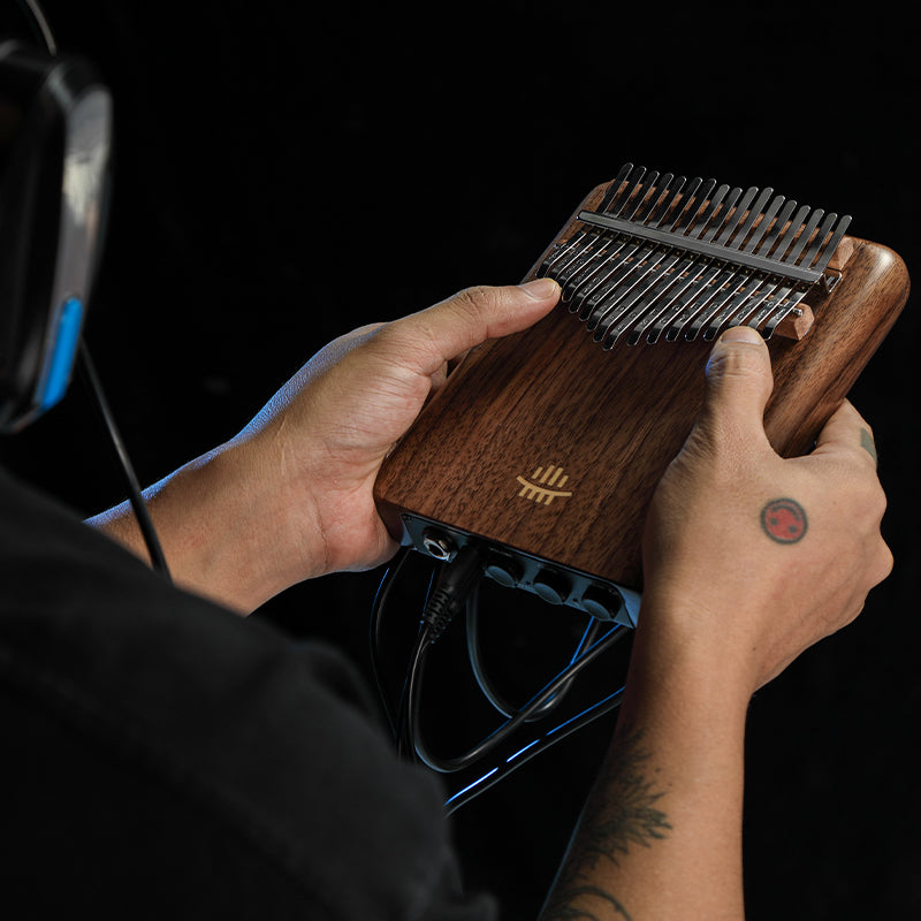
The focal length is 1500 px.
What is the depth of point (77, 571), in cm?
34.6
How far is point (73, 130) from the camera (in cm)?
38.7
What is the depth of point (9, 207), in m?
0.384
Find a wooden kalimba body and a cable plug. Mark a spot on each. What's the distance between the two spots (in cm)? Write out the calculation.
Wooden kalimba body: at (633, 377), depth: about 59.7 cm
Cable plug: at (453, 591), depth: about 58.1 cm
Offset in the image plane: about 11.0 cm
Depth offset = 59.7 - 58.1 = 1.6 cm
Straight-line distance = sqrt(offset in the image plane^2 + depth offset^2) = sqrt(11.0^2 + 1.6^2) = 11.1 cm
